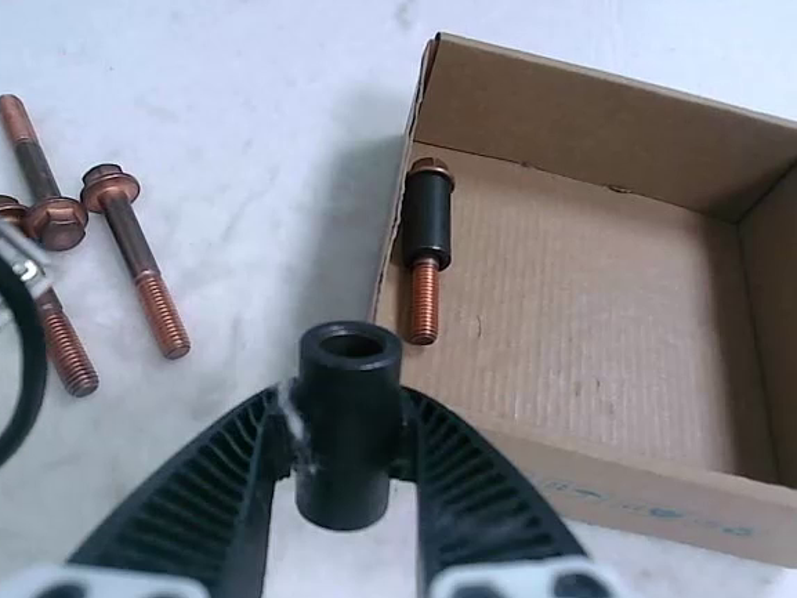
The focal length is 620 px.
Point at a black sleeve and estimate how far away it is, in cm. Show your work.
Location: (348, 421)
Edge pixels: (341, 321), (341, 531)
Size in pixels = 531 - 321 = 210 px
Real size ~ 4.1 cm
Distance from the camera = focal length * real size / size in pixels = 620 * 4.1 / 210 = 12.1 cm
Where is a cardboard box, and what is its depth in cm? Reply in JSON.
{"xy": [575, 112], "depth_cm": 24.2}
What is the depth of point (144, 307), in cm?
20.8
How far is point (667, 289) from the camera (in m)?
0.26
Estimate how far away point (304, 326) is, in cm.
22.2
